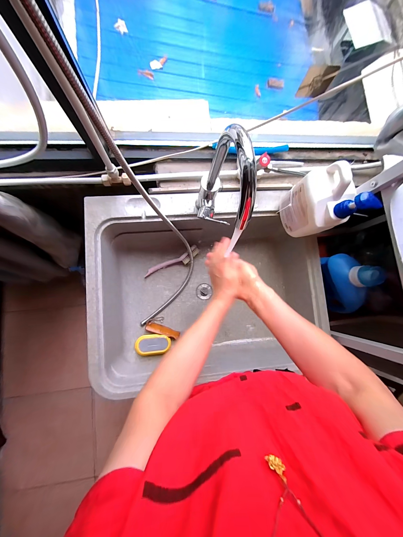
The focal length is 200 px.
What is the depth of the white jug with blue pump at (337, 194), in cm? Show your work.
Edges: (285, 231), (374, 195)
Actual size across the line of sight ≈ 24.3 cm
Apparent size = √((374 − 285)² + (231 − 195)²) = 96 px
Distance = focal length × actual size ÷ apparent size = 200 × 24.3 ÷ 96 = 50.6 cm
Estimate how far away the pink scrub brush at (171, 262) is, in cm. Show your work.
Edges: (145, 278), (199, 249)
Actual size across the line of sight ≈ 23.0 cm
Apparent size = √((199 − 145)² + (278 − 249)²) = 61 px
Distance = focal length × actual size ÷ apparent size = 200 × 23.0 ÷ 61 = 75.4 cm
